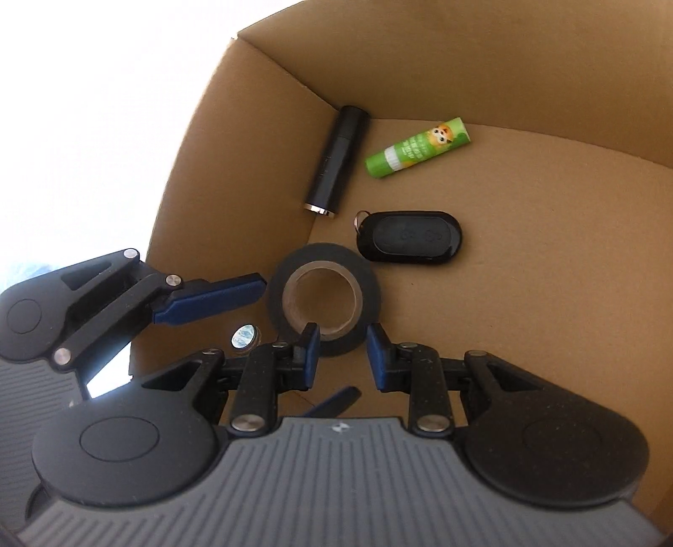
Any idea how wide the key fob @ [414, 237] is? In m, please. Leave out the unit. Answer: 0.030
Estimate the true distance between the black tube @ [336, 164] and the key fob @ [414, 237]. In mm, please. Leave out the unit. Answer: 72
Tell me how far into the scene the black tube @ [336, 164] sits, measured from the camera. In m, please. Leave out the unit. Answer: 0.200
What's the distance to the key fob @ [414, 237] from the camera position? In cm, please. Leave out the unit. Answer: 17.1
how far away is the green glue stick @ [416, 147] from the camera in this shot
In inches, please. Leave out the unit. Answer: 7.0
